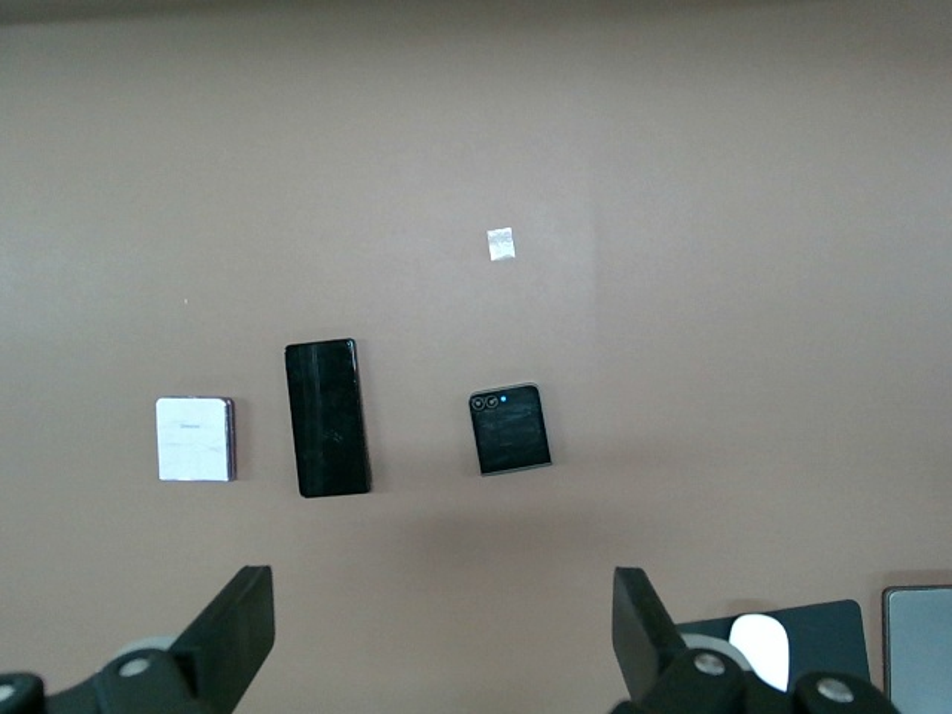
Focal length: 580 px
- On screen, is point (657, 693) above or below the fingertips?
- In the photo, point (657, 693) is below the fingertips.
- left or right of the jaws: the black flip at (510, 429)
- Looks like right.
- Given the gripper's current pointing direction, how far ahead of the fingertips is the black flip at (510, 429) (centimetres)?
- Approximately 41.2 cm.
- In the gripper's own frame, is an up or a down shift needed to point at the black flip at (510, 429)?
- Go down.
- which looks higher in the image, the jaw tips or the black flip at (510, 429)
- In the image, the black flip at (510, 429) appears higher than the jaw tips.
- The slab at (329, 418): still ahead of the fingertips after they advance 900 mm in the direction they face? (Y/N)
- N
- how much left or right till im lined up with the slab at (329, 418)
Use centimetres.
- Probably 14.3 cm to the left.
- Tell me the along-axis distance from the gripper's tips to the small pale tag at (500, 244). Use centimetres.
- Approximately 41.6 cm.
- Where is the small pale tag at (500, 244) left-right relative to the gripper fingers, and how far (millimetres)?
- Should be 29 mm to the right.
